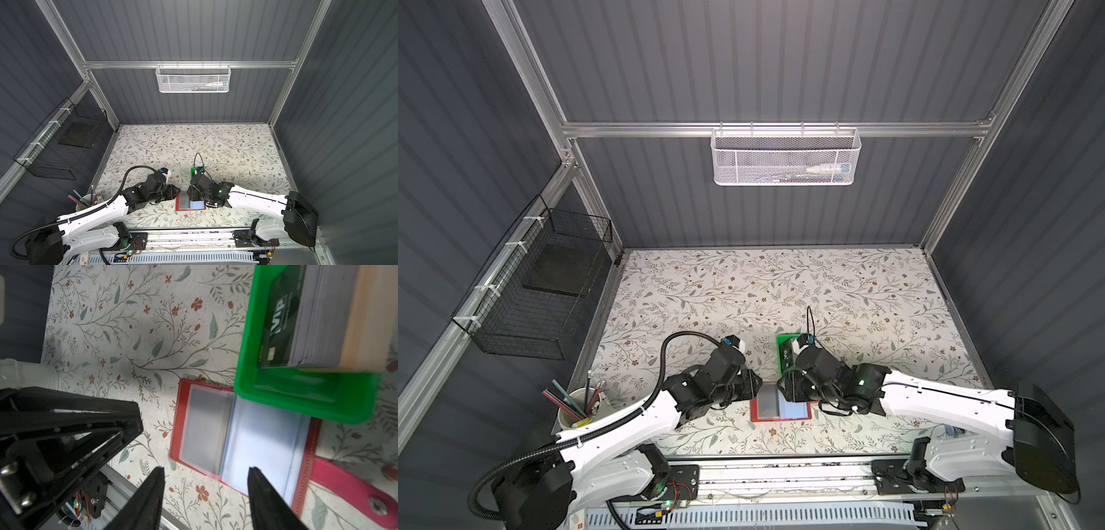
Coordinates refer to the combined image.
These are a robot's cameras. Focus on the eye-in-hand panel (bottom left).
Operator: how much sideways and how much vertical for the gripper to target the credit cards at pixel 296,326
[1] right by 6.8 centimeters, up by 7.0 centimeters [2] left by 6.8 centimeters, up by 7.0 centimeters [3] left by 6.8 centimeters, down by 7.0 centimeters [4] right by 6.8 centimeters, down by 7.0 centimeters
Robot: 1
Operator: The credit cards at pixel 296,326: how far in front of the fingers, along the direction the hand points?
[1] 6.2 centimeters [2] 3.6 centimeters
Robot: 1
